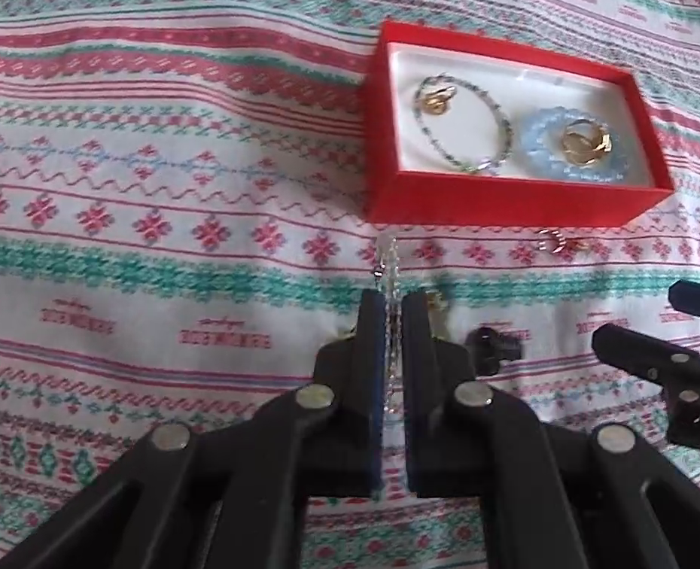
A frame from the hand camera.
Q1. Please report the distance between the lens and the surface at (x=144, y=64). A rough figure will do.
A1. about 22 centimeters

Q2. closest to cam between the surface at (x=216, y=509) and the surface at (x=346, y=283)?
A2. the surface at (x=216, y=509)

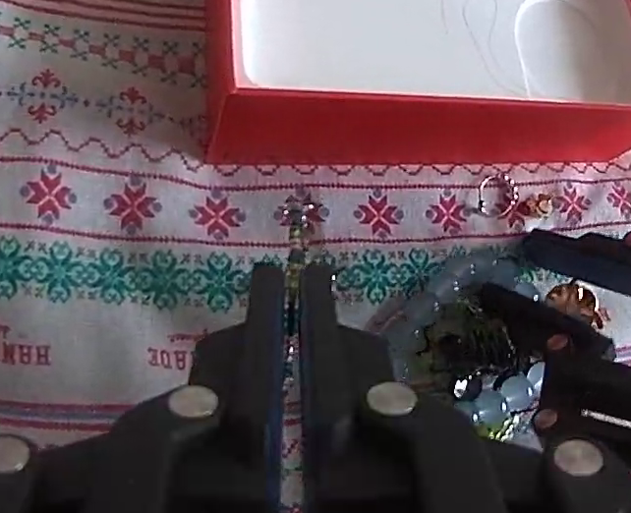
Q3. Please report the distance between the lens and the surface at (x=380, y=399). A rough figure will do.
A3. about 9 centimeters

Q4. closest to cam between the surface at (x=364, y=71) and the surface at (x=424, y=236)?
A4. the surface at (x=364, y=71)

